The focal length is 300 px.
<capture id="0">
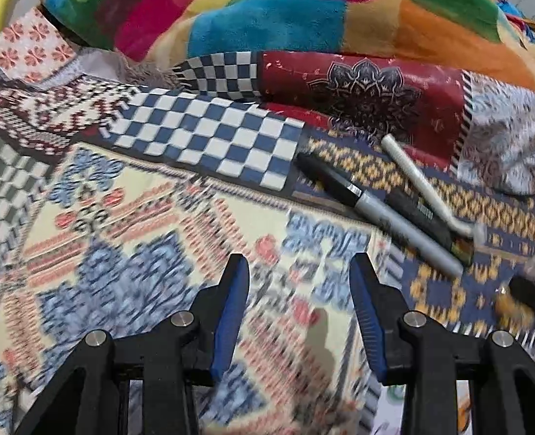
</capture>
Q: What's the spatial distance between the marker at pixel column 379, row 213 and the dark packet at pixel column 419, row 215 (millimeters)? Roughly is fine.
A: 29 mm
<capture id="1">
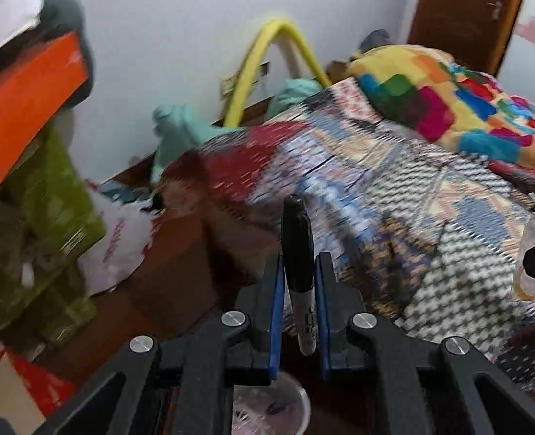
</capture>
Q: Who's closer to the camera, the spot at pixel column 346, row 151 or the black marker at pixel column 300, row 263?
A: the black marker at pixel column 300, row 263
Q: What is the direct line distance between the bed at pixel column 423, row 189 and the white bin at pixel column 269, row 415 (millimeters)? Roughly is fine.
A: 617 mm
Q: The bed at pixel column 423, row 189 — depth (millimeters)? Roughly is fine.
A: 514 mm
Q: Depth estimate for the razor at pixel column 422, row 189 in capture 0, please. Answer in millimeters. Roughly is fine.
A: 189 mm
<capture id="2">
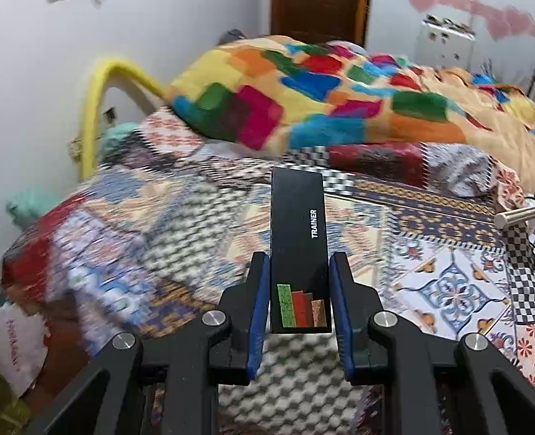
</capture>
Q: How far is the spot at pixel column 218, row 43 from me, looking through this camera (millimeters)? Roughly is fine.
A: 1958 mm
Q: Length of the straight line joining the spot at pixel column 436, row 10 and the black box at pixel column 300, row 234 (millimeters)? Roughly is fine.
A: 2282 mm
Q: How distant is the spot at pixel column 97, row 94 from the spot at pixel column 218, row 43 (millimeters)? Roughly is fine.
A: 1252 mm
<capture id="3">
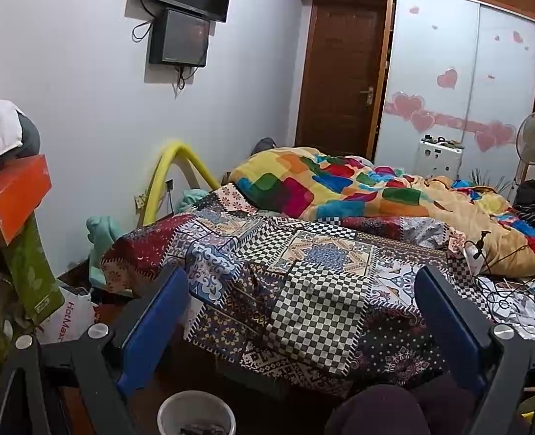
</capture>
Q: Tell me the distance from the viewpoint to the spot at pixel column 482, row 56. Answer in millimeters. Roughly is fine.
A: 1816 mm
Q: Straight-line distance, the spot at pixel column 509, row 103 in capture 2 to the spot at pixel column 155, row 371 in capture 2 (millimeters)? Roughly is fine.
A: 1420 mm
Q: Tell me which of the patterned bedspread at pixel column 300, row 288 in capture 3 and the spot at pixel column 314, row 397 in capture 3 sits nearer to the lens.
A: the patterned bedspread at pixel column 300, row 288 in capture 3
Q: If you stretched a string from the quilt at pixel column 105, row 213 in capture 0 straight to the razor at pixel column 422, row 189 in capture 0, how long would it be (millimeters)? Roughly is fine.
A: 215 mm
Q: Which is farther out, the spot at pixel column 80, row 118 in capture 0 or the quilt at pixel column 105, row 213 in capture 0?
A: the spot at pixel column 80, row 118 in capture 0
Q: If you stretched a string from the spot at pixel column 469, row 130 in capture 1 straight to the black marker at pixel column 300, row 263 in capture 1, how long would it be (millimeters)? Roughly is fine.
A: 840 mm
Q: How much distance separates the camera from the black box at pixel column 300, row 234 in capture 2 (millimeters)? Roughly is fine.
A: 126 mm
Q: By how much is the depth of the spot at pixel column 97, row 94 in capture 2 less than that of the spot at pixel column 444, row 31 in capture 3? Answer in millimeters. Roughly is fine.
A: 833 mm
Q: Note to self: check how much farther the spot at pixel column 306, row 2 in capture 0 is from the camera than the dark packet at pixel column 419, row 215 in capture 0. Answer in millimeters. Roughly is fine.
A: 64 mm
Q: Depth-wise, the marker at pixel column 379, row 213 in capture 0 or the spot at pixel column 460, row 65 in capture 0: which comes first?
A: the marker at pixel column 379, row 213 in capture 0
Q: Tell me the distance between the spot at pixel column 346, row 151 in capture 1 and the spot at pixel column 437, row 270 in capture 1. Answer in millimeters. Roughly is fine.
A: 271 mm
